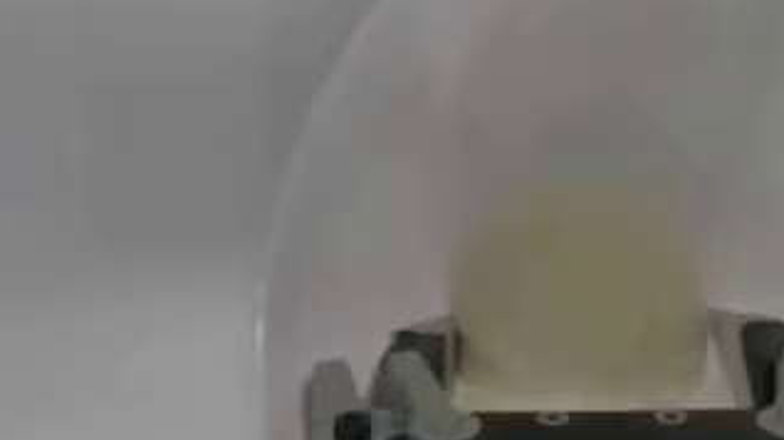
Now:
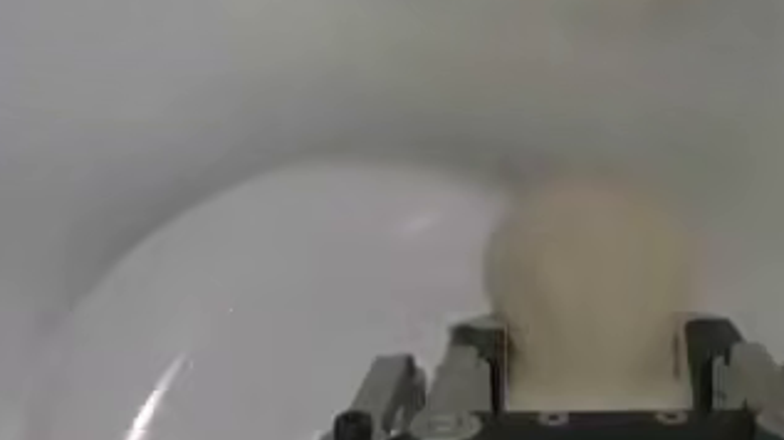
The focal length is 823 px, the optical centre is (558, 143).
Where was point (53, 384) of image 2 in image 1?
[362, 176]
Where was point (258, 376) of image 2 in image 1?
[676, 116]
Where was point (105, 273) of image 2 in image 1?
out of view
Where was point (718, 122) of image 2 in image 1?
out of view
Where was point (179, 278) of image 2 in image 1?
out of view
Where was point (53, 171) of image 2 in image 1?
out of view
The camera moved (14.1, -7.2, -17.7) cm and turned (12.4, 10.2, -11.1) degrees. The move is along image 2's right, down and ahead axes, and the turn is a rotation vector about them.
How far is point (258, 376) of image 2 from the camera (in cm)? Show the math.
In image 1: (676, 116)
Lens distortion: small
With the camera's turn undone = (676, 116) rotated by (-12.4, -10.2, 11.1) degrees = (515, 304)
Shift in x = 515 - 258 = 257 px
Pixels from centre = 515 - 558 = -43 px
Depth = (focal length × move right - pixels from centre × move ahead) / shift = (823 × 14.1 - (-43) × (-17.7)) / 257 = (11604.3 - 761.1) / 257 = 10843.2 / 257 = 42.2 cm
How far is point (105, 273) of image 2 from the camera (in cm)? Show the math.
In image 1: out of view, so can't triangulate
Estimated depth ≈ 40.4 cm
